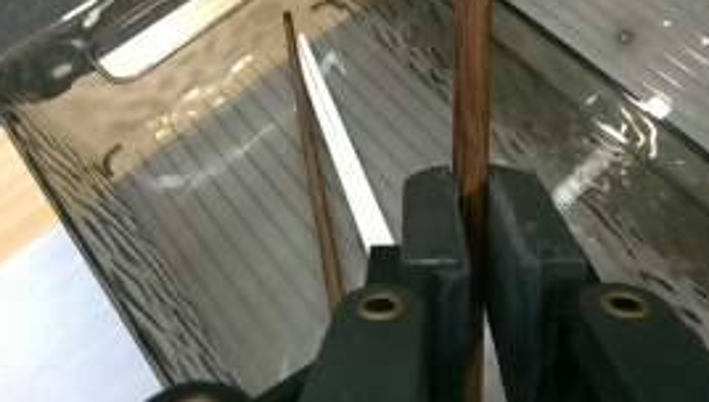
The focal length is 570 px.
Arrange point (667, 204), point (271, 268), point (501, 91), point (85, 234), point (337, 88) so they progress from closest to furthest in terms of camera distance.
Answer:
point (667, 204)
point (85, 234)
point (501, 91)
point (271, 268)
point (337, 88)

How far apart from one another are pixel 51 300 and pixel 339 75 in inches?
6.65

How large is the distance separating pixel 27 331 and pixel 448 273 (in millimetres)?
255

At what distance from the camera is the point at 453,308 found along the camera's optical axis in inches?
2.91

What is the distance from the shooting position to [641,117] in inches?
6.88

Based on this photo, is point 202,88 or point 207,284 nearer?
point 207,284

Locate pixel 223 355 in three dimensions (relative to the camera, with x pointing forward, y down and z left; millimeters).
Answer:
(245, 63, 53)

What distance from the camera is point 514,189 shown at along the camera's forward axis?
90 millimetres

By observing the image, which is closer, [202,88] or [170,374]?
[170,374]

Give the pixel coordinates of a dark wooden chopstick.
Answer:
(469, 27)

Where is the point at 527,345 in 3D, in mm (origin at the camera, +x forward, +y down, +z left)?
(73, 19, -22)

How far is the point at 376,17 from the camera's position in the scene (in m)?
0.293

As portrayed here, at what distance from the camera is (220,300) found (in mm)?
257

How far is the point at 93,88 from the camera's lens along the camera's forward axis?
27.1cm

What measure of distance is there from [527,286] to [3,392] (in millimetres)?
262

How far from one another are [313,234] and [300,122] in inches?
2.27

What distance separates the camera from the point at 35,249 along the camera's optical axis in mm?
288

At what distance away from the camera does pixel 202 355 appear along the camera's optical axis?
0.219m
